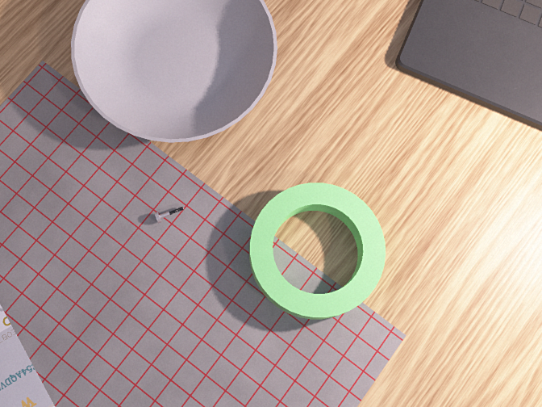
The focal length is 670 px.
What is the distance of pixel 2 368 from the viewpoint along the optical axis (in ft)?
1.78

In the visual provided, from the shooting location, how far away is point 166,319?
0.56 m

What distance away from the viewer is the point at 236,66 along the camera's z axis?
61.1 cm

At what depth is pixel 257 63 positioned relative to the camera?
0.60 meters

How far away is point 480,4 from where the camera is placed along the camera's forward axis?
635 mm

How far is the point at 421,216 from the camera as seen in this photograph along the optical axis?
23.45 inches

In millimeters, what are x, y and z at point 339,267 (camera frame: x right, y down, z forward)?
(60, 56, 581)

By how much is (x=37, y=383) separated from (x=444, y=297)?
1.147ft

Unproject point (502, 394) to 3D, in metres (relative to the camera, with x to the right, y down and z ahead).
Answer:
(0.195, 0.160, 0.564)

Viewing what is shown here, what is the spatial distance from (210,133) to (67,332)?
205 mm

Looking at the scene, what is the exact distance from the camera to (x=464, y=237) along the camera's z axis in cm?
59.4

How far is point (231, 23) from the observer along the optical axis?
2.026 feet

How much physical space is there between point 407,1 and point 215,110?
0.22 m

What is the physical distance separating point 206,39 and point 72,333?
0.29 meters

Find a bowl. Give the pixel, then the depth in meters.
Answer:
(173,63), 0.611 meters
